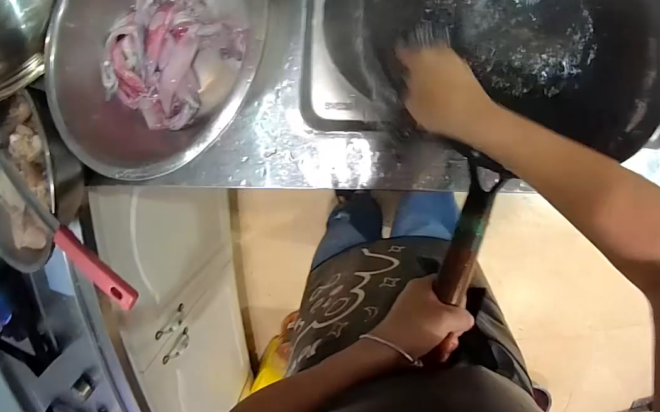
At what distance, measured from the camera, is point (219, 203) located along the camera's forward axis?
1.08 m

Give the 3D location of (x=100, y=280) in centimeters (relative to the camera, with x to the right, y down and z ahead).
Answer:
(-25.8, 8.1, 36.7)

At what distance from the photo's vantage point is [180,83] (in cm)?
41.0

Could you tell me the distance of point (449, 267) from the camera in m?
0.34

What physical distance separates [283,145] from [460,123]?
0.732 ft

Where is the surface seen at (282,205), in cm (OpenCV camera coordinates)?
(-14.9, -0.1, 120.2)

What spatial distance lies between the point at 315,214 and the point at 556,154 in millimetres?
983

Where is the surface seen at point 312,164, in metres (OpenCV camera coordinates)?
(-0.021, -0.046, 0.439)

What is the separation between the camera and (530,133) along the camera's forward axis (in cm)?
24.3

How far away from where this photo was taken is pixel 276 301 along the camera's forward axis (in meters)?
1.34

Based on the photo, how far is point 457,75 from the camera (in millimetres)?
279

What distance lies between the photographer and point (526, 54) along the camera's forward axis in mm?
417

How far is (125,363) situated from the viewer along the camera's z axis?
584 millimetres

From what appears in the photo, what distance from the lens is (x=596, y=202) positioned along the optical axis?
0.704ft
